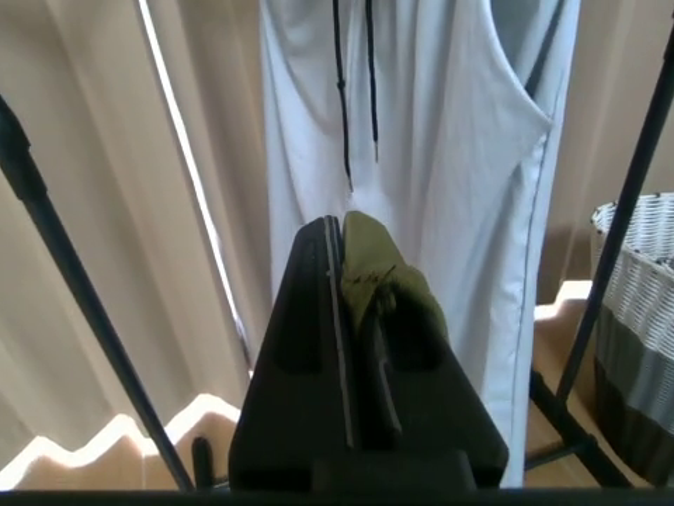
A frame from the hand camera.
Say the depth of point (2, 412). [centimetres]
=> 88.5cm
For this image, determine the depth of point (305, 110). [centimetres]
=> 51.9cm
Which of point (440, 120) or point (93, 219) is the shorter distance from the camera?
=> point (440, 120)
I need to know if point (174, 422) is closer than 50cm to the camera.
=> no
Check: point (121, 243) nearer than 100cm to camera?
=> yes
